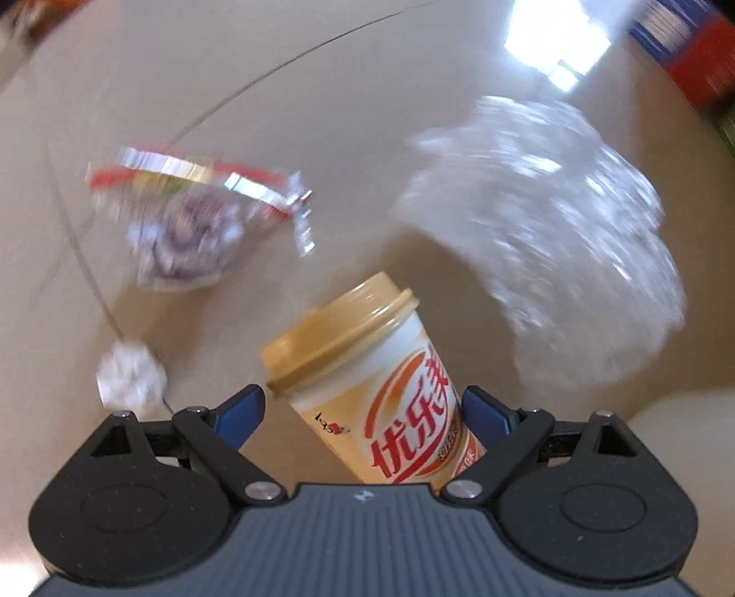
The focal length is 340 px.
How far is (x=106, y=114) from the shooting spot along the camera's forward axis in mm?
221

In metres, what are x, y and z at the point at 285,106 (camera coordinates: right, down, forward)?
(-0.062, -0.160, 0.230)

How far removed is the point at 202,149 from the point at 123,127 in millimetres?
103

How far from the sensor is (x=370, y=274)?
221 millimetres

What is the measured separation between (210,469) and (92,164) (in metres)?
0.31

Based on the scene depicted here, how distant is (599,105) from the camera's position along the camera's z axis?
0.857 feet

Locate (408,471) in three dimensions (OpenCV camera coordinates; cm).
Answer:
(1.6, 6.1, 12.0)

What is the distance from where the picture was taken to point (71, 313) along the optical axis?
0.20 metres

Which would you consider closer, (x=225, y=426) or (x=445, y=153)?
(x=225, y=426)

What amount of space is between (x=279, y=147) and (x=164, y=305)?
0.459ft

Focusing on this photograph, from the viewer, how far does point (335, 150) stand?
229 mm

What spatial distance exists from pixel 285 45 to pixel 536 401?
0.36 meters

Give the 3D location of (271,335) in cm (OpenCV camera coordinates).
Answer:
(-6.0, 1.5, 21.3)

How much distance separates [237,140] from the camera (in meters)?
0.23

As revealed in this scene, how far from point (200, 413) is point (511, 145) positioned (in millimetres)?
214

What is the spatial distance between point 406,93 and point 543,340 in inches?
8.72

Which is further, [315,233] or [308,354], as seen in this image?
[315,233]

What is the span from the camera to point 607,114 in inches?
10.28

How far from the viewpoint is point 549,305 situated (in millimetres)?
226

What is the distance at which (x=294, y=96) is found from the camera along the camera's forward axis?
0.23 m

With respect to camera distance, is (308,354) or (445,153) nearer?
(308,354)

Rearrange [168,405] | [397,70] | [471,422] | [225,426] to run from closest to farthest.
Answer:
[225,426]
[471,422]
[168,405]
[397,70]

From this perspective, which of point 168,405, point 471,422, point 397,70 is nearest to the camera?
point 471,422
